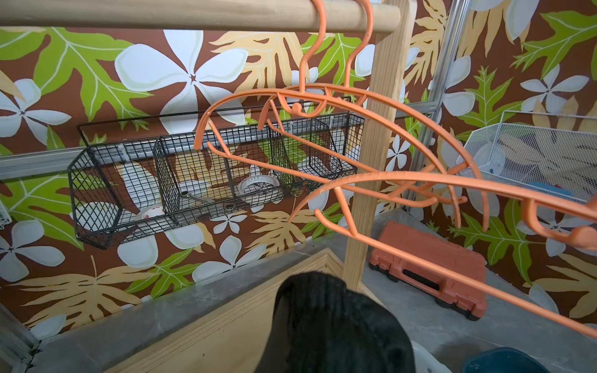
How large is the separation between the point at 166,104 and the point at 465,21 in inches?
31.78

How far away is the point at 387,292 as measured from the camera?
564mm

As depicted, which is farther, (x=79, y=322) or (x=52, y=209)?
(x=79, y=322)

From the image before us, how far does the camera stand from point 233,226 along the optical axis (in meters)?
0.60

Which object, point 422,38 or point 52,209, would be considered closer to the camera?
point 52,209

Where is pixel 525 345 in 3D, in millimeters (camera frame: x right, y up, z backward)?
(497, -329, -456)

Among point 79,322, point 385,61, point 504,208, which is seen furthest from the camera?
point 504,208

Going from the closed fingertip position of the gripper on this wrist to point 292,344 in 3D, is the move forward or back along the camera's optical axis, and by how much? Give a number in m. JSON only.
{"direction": "back", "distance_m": 0.032}

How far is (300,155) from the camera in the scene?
0.59m

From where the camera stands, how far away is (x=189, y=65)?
395 millimetres

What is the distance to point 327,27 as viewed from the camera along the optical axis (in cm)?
22.3

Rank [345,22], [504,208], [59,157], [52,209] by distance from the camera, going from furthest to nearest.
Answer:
[504,208], [52,209], [59,157], [345,22]

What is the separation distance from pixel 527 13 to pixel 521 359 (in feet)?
2.26

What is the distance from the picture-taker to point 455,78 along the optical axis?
646 millimetres

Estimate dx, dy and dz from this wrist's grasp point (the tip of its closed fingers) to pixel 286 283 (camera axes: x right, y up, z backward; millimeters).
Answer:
(-4, 15, 14)

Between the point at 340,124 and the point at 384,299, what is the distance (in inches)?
17.69

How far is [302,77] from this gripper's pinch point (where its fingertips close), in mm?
211

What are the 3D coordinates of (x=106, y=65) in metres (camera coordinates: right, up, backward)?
(-0.318, 0.186, -0.349)

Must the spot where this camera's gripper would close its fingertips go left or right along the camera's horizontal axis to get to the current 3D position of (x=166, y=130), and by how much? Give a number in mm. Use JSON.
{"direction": "left", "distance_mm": 266}

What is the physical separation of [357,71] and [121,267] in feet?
2.48

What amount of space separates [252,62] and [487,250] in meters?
0.86

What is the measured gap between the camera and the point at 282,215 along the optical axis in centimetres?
65.9

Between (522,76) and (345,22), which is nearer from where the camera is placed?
(345,22)

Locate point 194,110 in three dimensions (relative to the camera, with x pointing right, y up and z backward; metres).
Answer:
(-0.211, 0.143, -0.430)

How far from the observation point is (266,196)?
0.45 metres

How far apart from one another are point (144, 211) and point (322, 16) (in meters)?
0.51

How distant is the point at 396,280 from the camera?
58.8 centimetres
